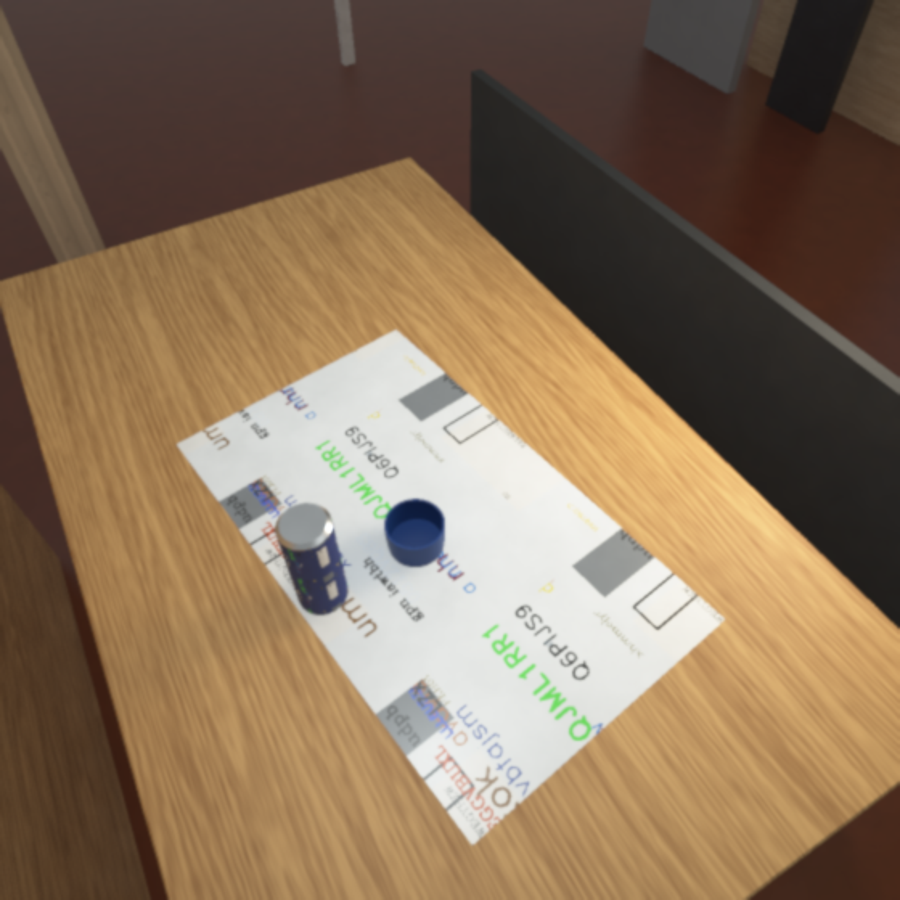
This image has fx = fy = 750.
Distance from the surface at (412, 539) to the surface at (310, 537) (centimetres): 17cm
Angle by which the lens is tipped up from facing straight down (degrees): 40°
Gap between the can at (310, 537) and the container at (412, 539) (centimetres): 6cm
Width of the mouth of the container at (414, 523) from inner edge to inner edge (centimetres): 6cm
